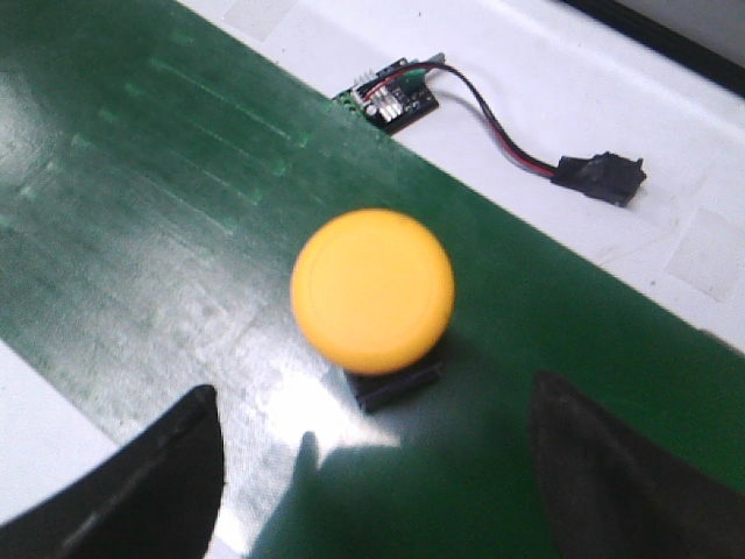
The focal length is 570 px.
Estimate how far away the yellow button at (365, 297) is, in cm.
14.5
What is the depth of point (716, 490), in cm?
7.2
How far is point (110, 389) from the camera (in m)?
0.20
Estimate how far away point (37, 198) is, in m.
0.22
